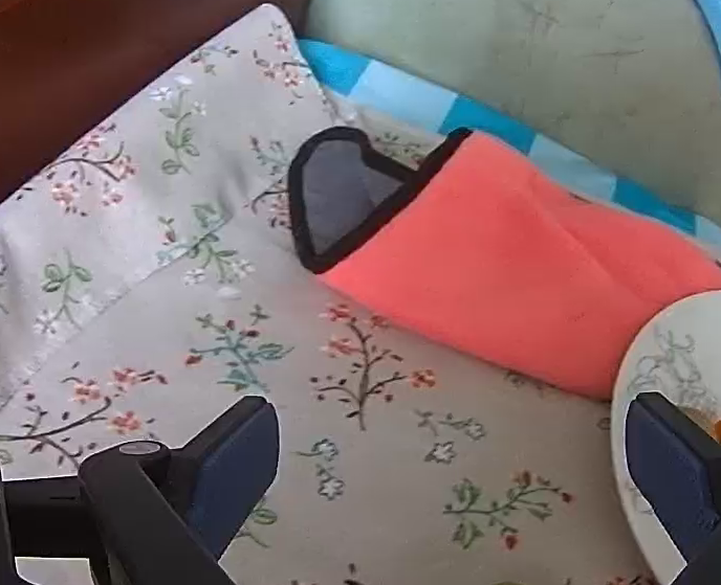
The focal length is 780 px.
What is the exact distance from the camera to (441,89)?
0.470m

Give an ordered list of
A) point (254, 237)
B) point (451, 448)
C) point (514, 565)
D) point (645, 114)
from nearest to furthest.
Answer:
point (514, 565), point (451, 448), point (254, 237), point (645, 114)

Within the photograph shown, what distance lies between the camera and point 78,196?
30.8 centimetres

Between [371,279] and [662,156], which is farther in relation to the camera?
[662,156]

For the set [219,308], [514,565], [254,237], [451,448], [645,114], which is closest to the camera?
[514,565]

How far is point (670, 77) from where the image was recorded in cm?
41.0

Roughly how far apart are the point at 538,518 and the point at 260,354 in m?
0.128

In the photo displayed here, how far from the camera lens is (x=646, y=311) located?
1.136 ft

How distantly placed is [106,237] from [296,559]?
15.3 centimetres

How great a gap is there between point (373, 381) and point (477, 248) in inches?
2.97

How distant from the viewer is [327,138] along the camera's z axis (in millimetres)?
403

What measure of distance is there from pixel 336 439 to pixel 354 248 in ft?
0.259

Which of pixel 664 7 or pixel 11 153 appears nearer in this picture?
pixel 11 153

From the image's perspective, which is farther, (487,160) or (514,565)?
(487,160)

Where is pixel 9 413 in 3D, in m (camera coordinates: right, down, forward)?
(-0.134, 0.048, 0.275)

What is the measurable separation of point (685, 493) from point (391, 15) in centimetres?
42.5

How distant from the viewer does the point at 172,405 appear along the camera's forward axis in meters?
0.291

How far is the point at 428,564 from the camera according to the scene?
27.0 centimetres

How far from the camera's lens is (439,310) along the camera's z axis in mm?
329

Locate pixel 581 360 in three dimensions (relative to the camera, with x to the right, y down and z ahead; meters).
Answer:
(0.095, 0.030, 0.330)

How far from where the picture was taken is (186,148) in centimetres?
35.3

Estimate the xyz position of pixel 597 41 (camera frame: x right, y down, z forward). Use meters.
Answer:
(0.136, -0.145, 0.420)

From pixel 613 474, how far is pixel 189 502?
0.806 feet
